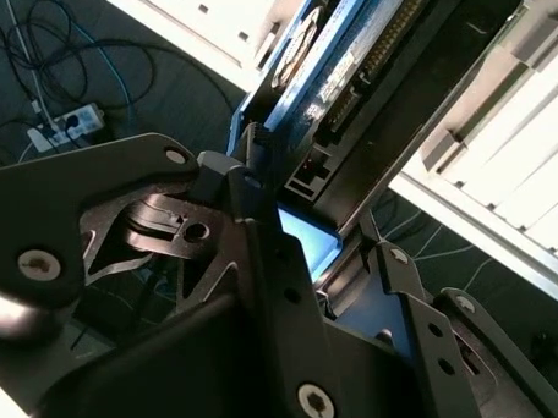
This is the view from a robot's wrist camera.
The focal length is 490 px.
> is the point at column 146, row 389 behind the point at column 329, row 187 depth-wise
no
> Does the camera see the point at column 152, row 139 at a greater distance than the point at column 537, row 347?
no
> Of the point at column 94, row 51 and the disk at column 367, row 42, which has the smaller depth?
the disk at column 367, row 42
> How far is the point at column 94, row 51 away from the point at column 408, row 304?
133.5 cm
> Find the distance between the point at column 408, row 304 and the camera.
10.8 cm
